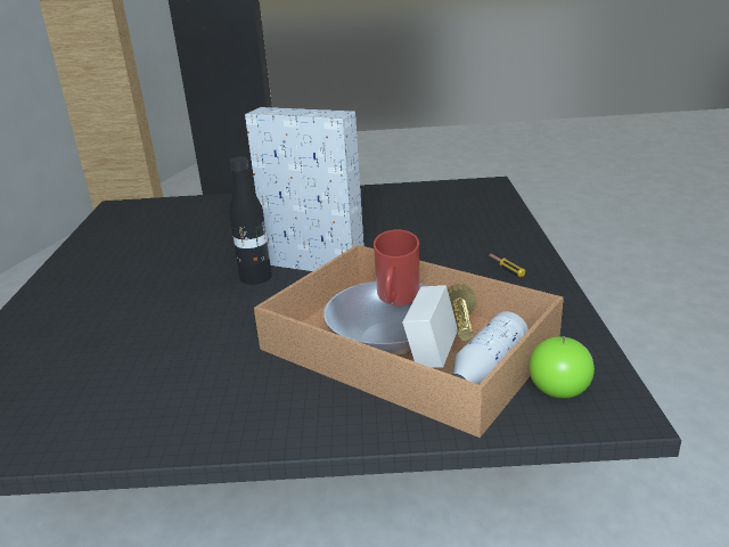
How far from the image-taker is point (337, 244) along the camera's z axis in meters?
1.21

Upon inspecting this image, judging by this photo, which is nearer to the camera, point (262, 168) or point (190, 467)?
point (190, 467)

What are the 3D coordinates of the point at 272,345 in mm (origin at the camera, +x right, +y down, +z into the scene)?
(-140, 110, 1006)

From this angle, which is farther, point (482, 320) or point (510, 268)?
point (510, 268)

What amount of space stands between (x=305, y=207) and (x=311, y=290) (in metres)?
0.18

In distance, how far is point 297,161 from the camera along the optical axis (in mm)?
1164

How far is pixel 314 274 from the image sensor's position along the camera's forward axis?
1.09m

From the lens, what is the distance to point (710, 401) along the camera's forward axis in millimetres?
2174

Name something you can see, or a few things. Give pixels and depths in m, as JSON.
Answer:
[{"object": "bottle", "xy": [248, 227], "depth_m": 1.174}, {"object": "box", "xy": [431, 326], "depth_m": 0.835}, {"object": "bolt", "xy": [461, 308], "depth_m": 0.943}]

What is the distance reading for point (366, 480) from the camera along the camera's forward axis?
194.8 centimetres

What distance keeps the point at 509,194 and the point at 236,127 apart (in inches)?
46.59

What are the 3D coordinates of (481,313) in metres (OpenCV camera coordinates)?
(0.188, 0.065, 1.066)

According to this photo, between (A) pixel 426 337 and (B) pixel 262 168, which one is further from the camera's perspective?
(B) pixel 262 168

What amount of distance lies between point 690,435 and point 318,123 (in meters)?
1.61

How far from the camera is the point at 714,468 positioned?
75.18 inches

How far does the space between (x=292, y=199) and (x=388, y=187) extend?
19.58 inches

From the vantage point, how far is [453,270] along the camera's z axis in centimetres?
106.7

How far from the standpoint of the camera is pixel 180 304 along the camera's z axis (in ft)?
3.85
